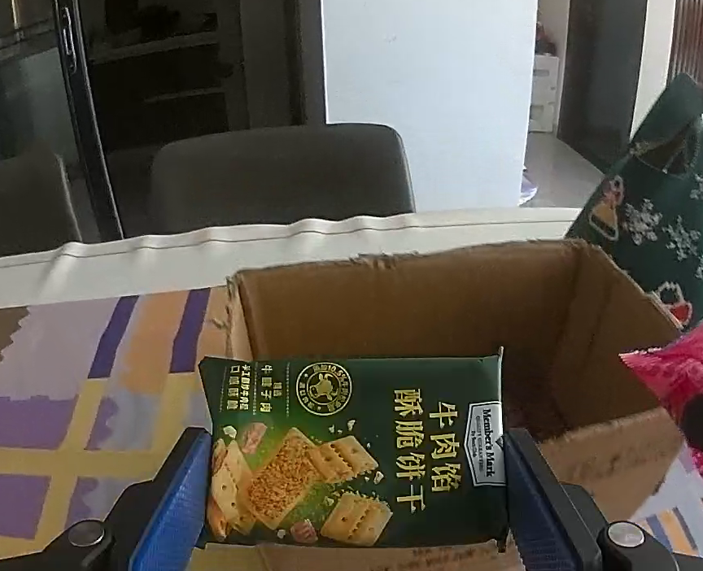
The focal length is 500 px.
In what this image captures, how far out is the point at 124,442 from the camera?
0.365 meters

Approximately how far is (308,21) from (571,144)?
2751mm

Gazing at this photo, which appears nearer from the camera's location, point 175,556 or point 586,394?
point 175,556

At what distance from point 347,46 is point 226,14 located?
1.517ft

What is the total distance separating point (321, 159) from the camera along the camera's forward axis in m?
0.686

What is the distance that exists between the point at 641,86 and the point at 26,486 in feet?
9.648

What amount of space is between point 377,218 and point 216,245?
21.9 cm

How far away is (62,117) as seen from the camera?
136.4 cm

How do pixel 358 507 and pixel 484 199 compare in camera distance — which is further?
pixel 484 199

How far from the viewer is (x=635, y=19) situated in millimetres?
2313

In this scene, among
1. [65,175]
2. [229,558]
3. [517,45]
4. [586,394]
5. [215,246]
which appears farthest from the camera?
[517,45]

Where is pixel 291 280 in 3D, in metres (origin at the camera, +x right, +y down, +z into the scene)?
(-0.035, -0.003, 0.289)

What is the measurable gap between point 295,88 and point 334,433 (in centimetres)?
136.8

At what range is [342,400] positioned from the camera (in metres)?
0.116

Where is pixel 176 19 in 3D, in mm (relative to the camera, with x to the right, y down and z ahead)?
(-1202, -1846, 2947)

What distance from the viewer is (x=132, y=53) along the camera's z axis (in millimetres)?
2832

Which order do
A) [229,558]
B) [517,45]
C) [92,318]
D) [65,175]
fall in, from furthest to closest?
[517,45], [65,175], [92,318], [229,558]

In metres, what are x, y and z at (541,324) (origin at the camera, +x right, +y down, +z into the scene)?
(0.137, 0.028, 0.342)

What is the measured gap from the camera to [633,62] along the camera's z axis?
240.4cm

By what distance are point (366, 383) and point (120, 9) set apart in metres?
3.759

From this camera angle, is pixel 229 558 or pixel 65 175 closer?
pixel 229 558

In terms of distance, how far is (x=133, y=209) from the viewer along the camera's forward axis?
94.18 inches

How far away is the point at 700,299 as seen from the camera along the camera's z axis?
1.205 ft
